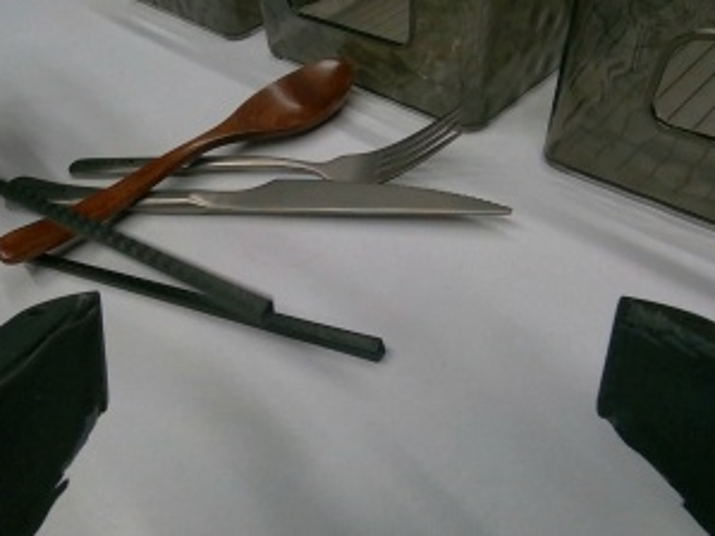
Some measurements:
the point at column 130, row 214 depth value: 22.2 cm.
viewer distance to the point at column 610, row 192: 20.4 cm.
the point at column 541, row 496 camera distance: 13.4 cm.
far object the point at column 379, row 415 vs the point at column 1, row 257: The point at column 1, row 257.
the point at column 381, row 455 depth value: 14.3 cm.
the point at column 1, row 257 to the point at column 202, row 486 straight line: 12.5 cm.
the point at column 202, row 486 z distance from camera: 14.0 cm.
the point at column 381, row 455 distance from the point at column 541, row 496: 4.0 cm.
